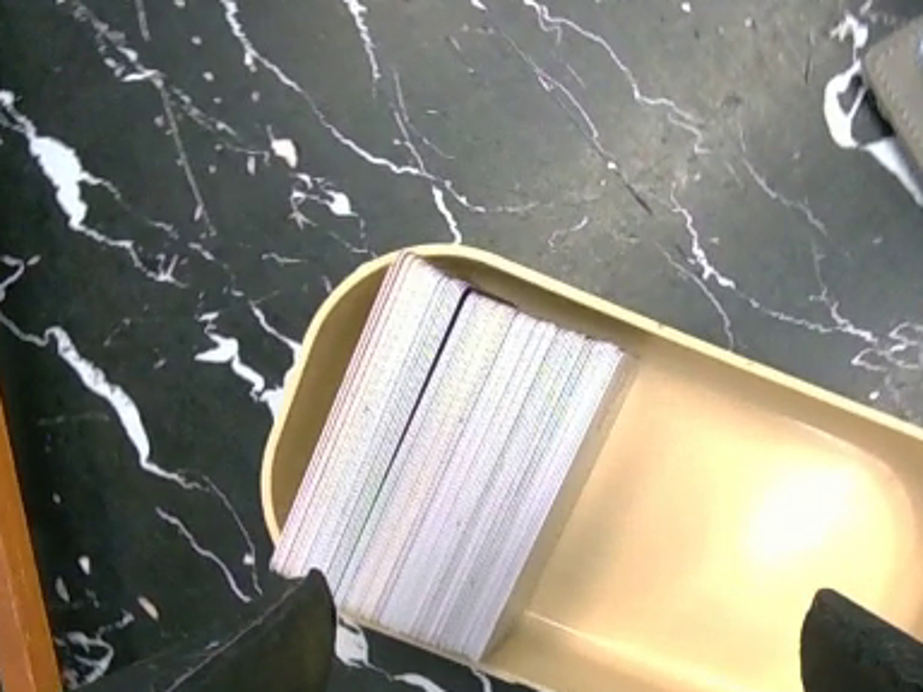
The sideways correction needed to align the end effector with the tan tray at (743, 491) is 51 mm right.
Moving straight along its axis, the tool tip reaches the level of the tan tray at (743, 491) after 95 mm.
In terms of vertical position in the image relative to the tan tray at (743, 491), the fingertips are further down.
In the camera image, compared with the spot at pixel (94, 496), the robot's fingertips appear lower.
